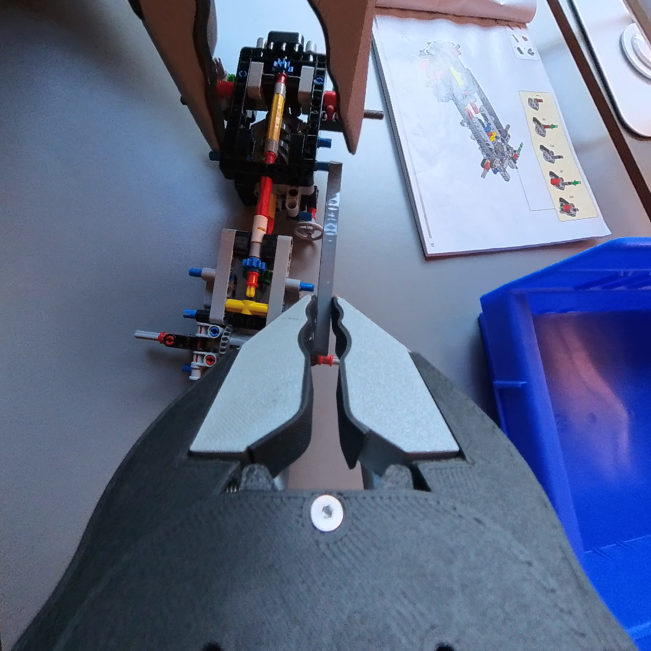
Input: camera to pixel column 204, row 249 distance pls
Output: 19.6 cm.
Input: Which object lies further away from the lens, pixel column 298, row 216 or the long grey beam at column 329, row 246?
Output: Pixel column 298, row 216.
Input: Let me know the depth of the blue bin at column 563, row 387.
Output: 22.8 cm.
Input: Looking at this photo, would you say pixel column 245, row 103 is nearer to the camera than the open instruction booklet at column 475, row 141?
Output: Yes.
Input: Is the gap between the camera and pixel column 520, row 375 smaller than 25 cm?
Output: Yes.
Input: For the log: distance between the open instruction booklet at column 475, row 141 and the long grey beam at column 329, row 246?
Output: 21.8 cm.
Input: From this vantage point, how far off is pixel column 102, row 300?
Output: 17.7 cm.
